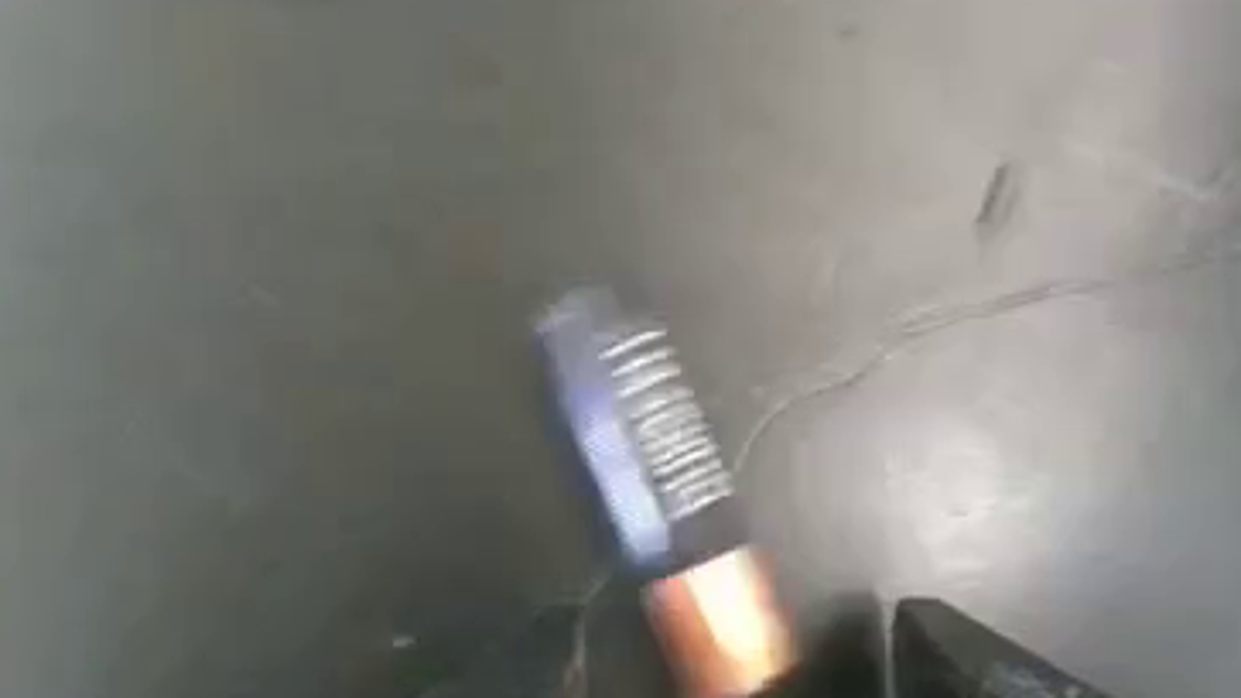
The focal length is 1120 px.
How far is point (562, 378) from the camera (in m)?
0.113
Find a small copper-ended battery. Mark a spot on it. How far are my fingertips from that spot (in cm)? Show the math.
Where the fingertips would meet: pixel (731, 654), depth ~ 10.9 cm
Small copper-ended battery: pixel (630, 405), depth ~ 11.2 cm
Forward = object depth - fingertip depth = 11.2 - 10.9 = 0.3 cm
Right of the fingertips ~ -1.0 cm
Down from the fingertips ~ -2.4 cm
Straight-line distance = sqrt(forward**2 + right**2 + down**2) = sqrt(0.3**2 + (-1.0)**2 + (-2.4)**2) = 2.6 cm
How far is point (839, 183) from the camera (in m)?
0.116
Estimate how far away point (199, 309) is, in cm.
11.2
